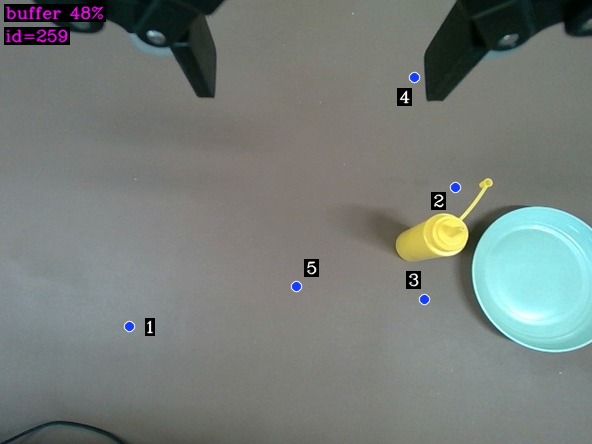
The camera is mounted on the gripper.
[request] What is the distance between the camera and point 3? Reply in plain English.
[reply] I'd say 51.3 centimetres.
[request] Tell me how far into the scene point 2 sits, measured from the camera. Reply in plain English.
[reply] 54.0 centimetres, roughly.
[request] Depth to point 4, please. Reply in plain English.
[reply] Approximately 57.4 centimetres.
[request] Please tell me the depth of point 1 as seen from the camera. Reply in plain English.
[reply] Around 51.4 centimetres.
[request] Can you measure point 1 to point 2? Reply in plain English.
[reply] I'd say 52.4 centimetres.
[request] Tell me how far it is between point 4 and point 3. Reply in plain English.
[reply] It's about 35.0 centimetres.
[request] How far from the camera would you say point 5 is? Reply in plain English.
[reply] The camera is 51.8 centimetres from point 5.
